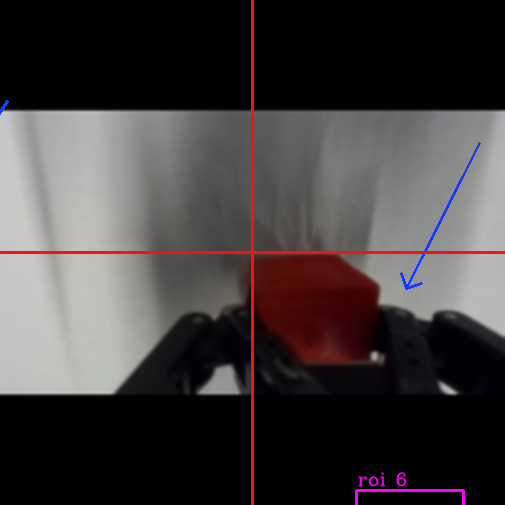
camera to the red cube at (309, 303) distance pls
115mm
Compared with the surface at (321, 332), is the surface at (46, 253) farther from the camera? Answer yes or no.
yes
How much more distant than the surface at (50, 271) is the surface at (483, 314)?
37mm
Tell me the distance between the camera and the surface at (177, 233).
175mm
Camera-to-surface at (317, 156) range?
171mm
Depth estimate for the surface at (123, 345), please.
192mm
